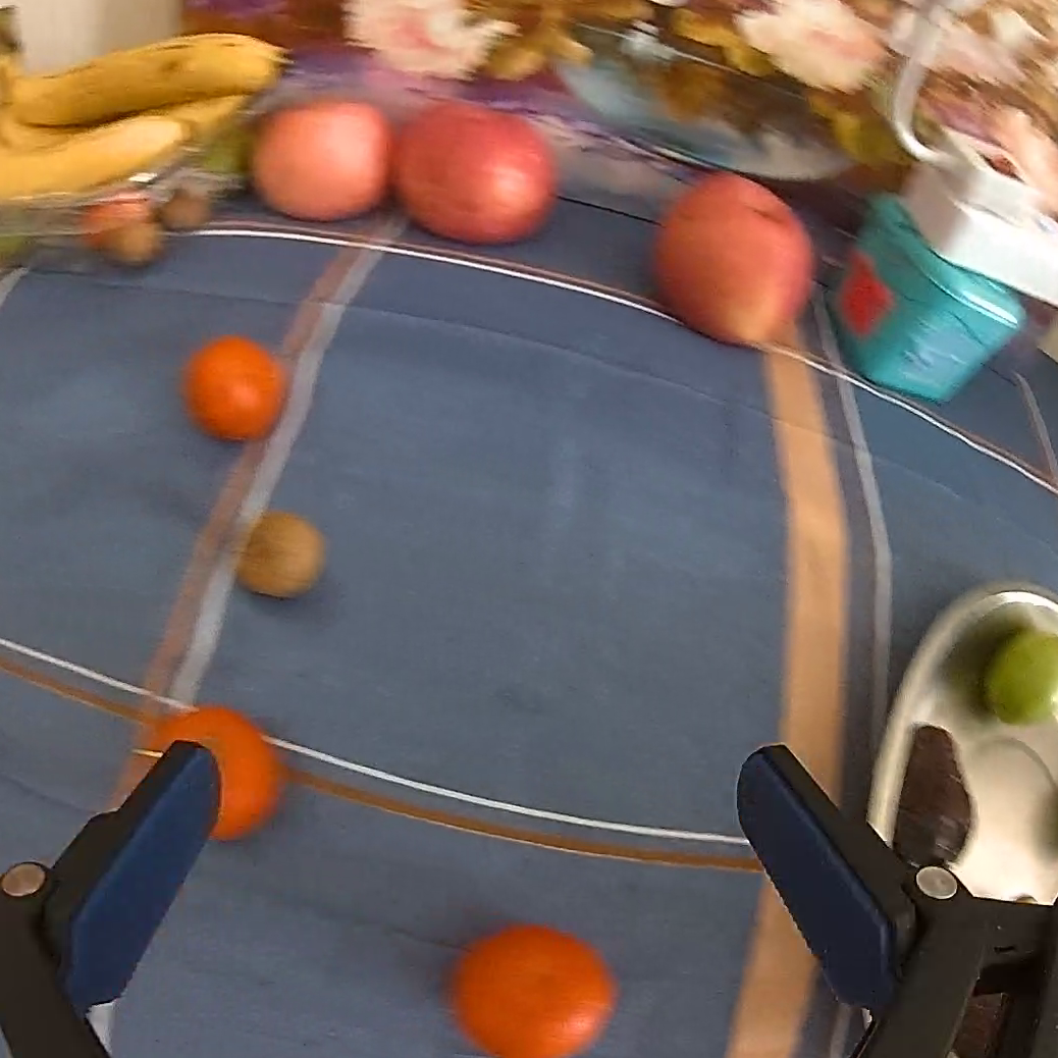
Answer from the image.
**Would light from a torch held at the tangerine @ (x=532, y=995) have to travel left or right across the picture to reach the walnut?**
Left.

**Does a band rising from the image's bottom edge touch the walnut before it touches the tangerine @ (x=532, y=995)?**
No.

**Turned a quarter turn counterclockwise, would the tangerine @ (x=532, y=995) sit above the walnut in the picture?**
Yes.

**From which side should air be blown at the bowl @ (x=907, y=702) to move it toward the photo's middle, right or left?**
Right.

